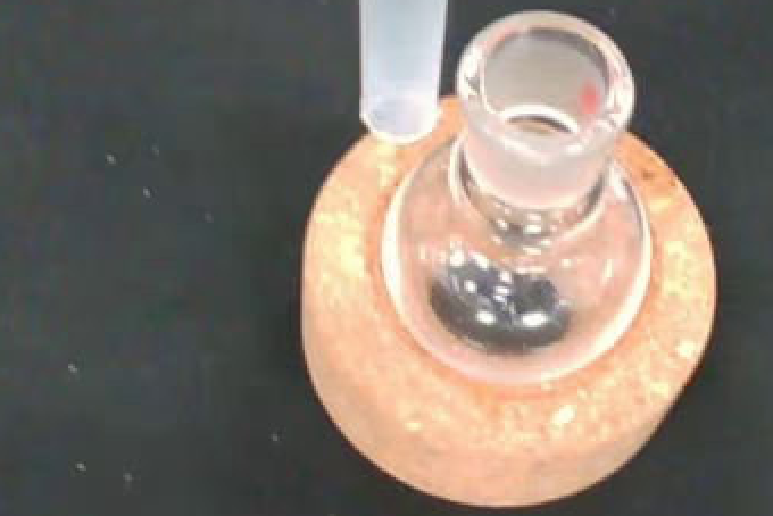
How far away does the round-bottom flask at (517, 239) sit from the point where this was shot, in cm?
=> about 23.1 cm
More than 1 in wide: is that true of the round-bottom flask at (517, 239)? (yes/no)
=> yes
